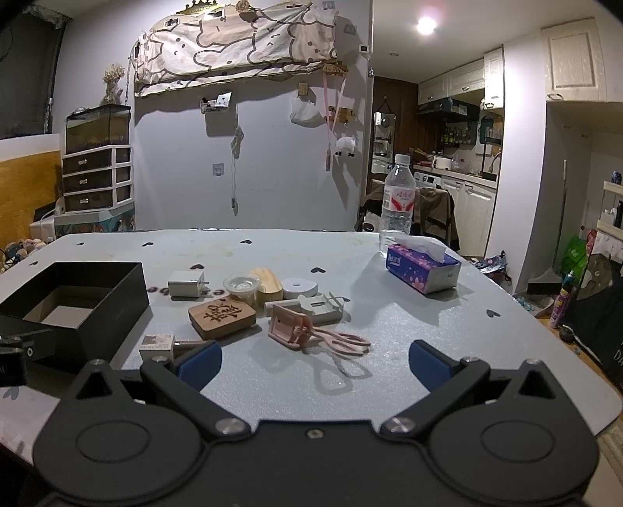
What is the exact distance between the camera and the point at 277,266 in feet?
1.842

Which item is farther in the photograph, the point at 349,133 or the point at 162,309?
the point at 349,133

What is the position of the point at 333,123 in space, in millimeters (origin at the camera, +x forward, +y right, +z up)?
(1185, 70, 656)

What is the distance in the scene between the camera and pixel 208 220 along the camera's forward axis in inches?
52.71

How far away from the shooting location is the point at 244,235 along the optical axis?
73.6 centimetres

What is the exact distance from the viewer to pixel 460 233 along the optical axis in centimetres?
221.1

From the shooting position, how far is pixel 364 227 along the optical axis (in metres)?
1.347

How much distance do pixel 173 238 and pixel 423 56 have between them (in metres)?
2.675

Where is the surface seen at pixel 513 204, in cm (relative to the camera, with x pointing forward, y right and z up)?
(155.7, 127.8, 43.2)

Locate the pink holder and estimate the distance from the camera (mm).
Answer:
(290, 327), 343 mm

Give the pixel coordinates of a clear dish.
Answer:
(241, 283)

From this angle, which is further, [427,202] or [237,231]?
[427,202]

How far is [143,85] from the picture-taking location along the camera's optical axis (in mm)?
1000

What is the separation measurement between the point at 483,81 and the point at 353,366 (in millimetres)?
2571

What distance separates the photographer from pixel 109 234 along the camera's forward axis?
2.334 feet

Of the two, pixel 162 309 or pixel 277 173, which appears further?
pixel 277 173

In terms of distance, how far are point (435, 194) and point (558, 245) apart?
3.152 ft

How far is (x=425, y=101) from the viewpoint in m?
2.832

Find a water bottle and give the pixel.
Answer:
(397, 199)

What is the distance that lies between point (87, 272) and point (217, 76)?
43.65 inches

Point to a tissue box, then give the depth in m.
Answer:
[423,269], 0.468 m
